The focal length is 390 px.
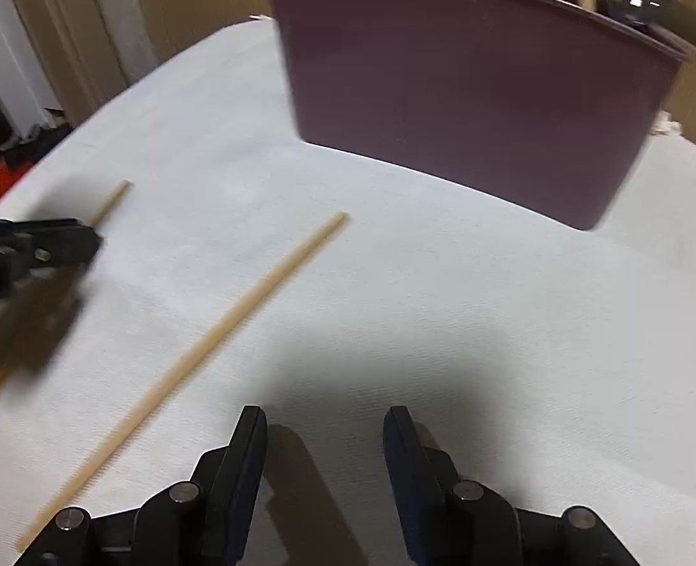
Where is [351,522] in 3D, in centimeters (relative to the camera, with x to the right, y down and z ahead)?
(0.2, 7.4, 10.6)

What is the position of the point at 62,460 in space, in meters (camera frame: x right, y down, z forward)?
(-0.112, 0.068, 0.113)

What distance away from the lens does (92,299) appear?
157mm

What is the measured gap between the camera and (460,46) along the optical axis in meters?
0.13

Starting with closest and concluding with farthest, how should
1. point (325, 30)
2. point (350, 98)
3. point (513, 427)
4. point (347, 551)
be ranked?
point (347, 551)
point (513, 427)
point (325, 30)
point (350, 98)

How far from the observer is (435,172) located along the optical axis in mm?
188

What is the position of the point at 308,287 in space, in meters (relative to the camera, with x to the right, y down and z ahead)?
(-0.016, 0.002, 0.156)

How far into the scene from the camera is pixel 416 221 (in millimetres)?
174

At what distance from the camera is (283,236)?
17.2 centimetres

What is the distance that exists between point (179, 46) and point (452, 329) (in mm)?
543

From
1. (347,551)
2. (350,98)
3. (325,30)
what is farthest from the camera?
(350,98)

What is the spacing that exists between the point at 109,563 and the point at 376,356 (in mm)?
107

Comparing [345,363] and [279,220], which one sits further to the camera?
[279,220]

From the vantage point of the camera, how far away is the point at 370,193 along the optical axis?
185mm

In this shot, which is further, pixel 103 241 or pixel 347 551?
pixel 103 241

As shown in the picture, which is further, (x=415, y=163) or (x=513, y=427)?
(x=415, y=163)

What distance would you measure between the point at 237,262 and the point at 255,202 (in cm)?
3.7

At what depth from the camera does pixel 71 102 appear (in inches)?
17.96

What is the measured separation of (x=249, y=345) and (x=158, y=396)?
0.133 feet

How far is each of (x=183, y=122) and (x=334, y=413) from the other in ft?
0.71

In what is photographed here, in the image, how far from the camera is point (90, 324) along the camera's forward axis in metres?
0.15

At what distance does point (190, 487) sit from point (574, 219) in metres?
0.19

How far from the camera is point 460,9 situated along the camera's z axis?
0.385 ft
